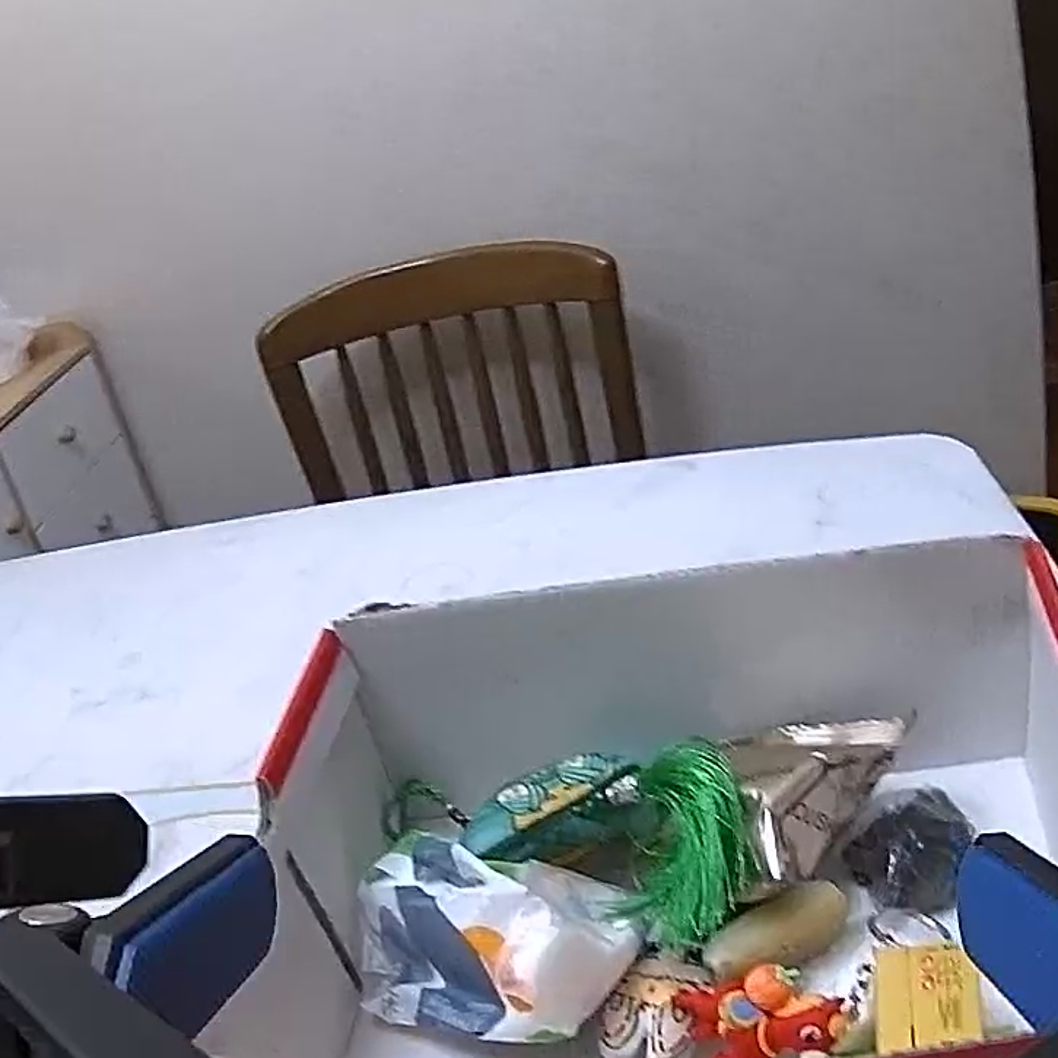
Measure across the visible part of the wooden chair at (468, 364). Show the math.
True span ≈ 43.7 cm
Endpoints: (268, 391), (629, 343)
Span in pixels = √((629 − 268)² + (391 − 343)²) = 364 px
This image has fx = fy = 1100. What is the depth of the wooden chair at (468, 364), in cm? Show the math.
Distance from the camera = focal length × true span / span in pixels = 1100 × 43.7 / 364 = 132.1 cm
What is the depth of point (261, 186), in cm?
126.3
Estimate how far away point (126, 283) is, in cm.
132.5
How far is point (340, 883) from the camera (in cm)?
39.0
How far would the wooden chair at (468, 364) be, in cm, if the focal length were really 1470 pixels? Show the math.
Distance from the camera = focal length × true span / span in pixels = 1470 × 43.7 / 364 = 176.5 cm
